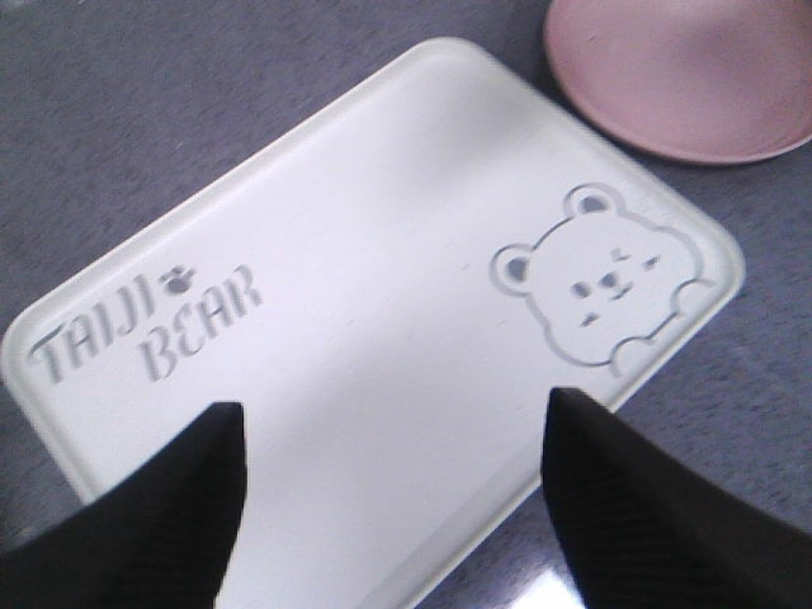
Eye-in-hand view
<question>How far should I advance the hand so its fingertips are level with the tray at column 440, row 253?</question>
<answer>Around 10.5 in to go.</answer>
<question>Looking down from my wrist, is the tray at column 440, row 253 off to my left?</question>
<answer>no</answer>
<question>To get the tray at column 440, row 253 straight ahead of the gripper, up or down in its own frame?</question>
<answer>Shift down.</answer>
